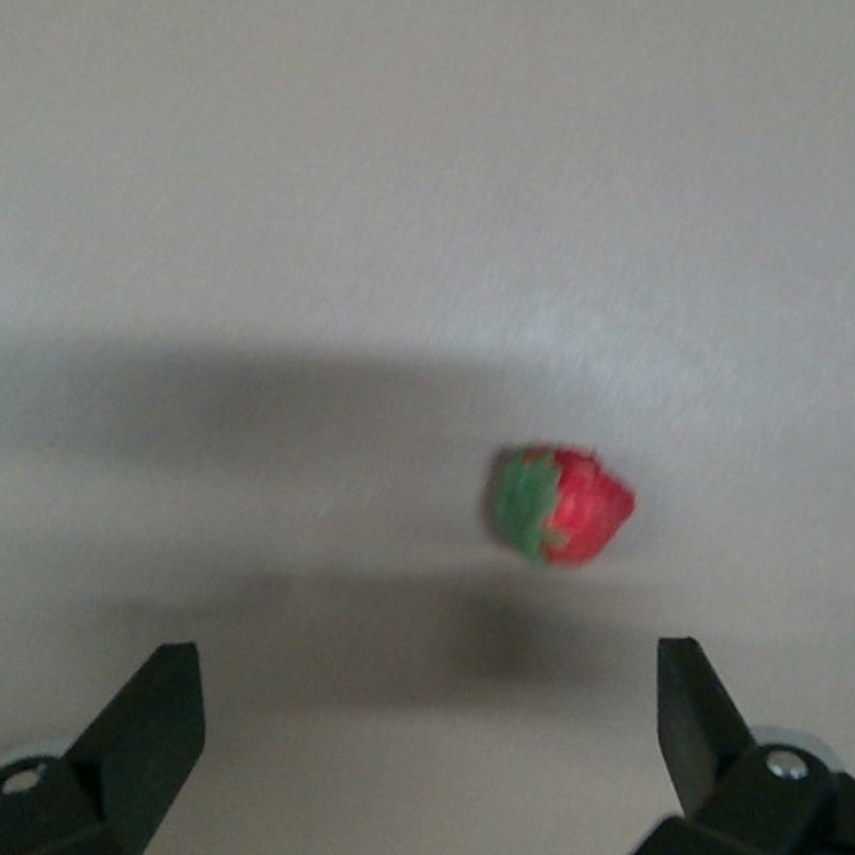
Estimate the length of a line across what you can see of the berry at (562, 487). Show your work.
Real size ≈ 2.9 cm
Opposite edges: (516, 548), (589, 454)
Apparent size = √((589 − 516)² + (548 − 454)²) = 119 px
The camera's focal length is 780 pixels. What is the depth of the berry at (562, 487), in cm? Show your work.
Depth = focal length × real size / apparent size = 780 × 2.9 / 119 = 19.0 cm
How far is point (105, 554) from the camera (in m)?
0.21
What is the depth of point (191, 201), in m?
0.21
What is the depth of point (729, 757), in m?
0.11
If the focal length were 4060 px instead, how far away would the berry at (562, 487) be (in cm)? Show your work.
Depth = focal length × real size / apparent size = 4060 × 2.9 / 119 = 98.9 cm
